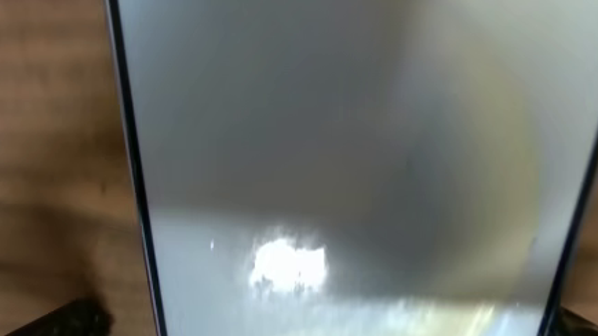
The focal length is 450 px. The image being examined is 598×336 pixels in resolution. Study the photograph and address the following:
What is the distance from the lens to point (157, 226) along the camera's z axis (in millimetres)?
85

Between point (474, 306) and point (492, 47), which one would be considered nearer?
point (492, 47)

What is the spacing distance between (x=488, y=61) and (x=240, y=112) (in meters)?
0.040

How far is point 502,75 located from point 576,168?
2.3 centimetres

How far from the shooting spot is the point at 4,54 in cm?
7.5

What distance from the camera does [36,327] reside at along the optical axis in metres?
0.080

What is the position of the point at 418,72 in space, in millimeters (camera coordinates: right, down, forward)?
(19, -15, 69)

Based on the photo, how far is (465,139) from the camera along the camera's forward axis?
0.073 metres

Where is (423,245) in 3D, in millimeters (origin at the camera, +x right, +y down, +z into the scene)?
(23, 14, 82)

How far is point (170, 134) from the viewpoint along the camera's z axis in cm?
7.7

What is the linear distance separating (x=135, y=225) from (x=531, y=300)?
79 mm

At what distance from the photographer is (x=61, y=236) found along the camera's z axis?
3.49 inches

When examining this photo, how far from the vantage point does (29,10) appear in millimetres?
71

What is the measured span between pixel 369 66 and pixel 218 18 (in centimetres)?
2.4

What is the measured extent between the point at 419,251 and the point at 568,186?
1.12 inches

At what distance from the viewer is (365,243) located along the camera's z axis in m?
0.083

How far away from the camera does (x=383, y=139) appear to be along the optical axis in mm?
74

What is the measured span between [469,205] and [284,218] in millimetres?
33

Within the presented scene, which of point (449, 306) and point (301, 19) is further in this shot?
point (449, 306)

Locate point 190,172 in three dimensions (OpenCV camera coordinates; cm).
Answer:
(-1.9, 0.1, 7.9)
